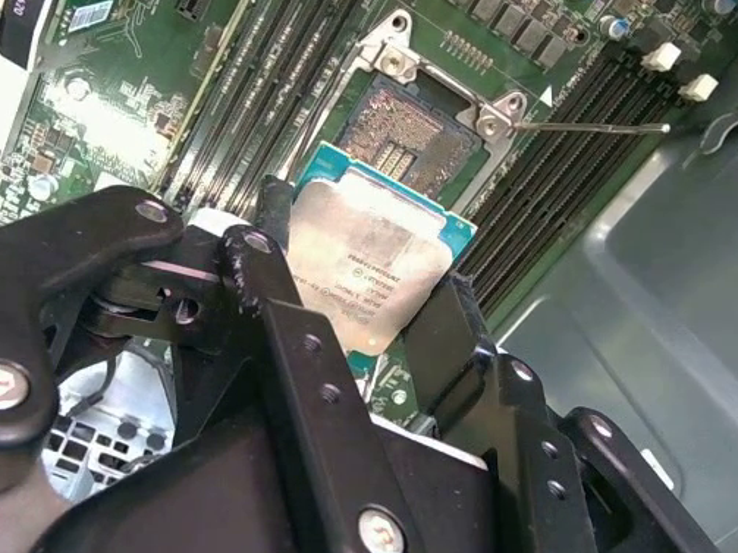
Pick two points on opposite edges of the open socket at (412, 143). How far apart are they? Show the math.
Physical size ≈ 5.0 cm
Opposite edges: (356, 108), (458, 171)
Apparent size = √((458 − 356)² + (171 − 108)²) = 120 px
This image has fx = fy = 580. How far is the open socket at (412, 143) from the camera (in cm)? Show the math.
Distance from the camera = focal length × physical size / apparent size = 580 × 5.0 / 120 = 24.2 cm
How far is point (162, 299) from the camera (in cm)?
10.3
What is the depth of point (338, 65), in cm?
22.2
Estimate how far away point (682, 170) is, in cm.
23.1
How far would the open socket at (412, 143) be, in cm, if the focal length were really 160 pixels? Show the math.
Distance from the camera = focal length × physical size / apparent size = 160 × 5.0 / 120 = 6.7 cm
